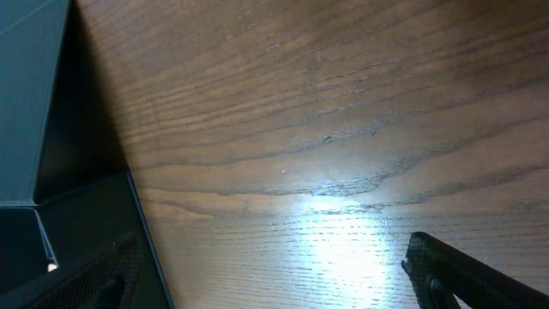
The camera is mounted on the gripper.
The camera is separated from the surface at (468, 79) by 0.141 m.
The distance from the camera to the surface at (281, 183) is 0.204 m.
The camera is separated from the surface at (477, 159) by 0.149 m.
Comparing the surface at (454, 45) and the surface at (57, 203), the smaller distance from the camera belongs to the surface at (454, 45).
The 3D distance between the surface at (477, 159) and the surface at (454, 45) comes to 0.061 m.
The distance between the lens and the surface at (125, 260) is 0.087 m.
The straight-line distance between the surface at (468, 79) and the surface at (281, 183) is 0.127 m.
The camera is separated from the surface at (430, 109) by 0.152 m.
